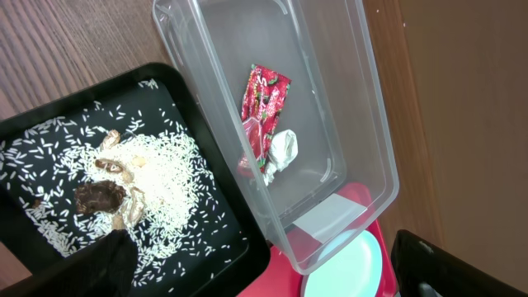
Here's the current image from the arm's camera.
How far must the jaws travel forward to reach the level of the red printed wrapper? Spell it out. two hundred sixty-four millimetres
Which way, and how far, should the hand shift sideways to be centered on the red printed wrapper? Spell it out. five millimetres right
